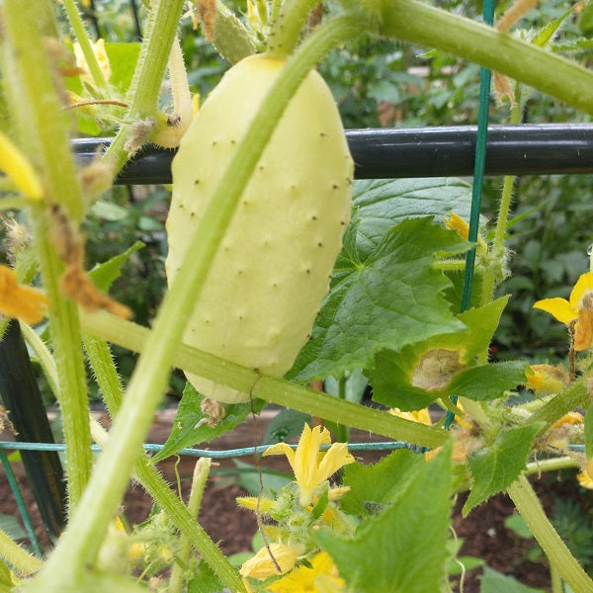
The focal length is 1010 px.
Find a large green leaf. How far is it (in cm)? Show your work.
Location: (381, 301)
Edges: (296, 379), (453, 232)
Size in the image = √((453 − 296)² + (379 − 232)²) = 215 px
True size ≈ 6.9 cm
Depth = focal length × true size / size in the image = 1010 × 6.9 / 215 = 32.4 cm
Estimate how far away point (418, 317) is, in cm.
31.3
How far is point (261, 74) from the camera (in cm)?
28.4
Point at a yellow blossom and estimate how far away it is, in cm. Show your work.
Location: (312, 460)
Edges: (296, 479), (330, 439)
Size in the image = √((330 − 296)² + (479 − 439)²) = 52 px
True size ≈ 1.9 cm
Depth = focal length × true size / size in the image = 1010 × 1.9 / 52 = 36.9 cm
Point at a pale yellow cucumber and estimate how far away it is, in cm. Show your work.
Location: (264, 220)
Edges: (246, 398), (279, 60)
Size in the image = √((279 − 246)² + (398 − 60)²) = 340 px
True size ≈ 9.5 cm
Depth = focal length × true size / size in the image = 1010 × 9.5 / 340 = 28.2 cm
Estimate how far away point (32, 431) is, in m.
0.478
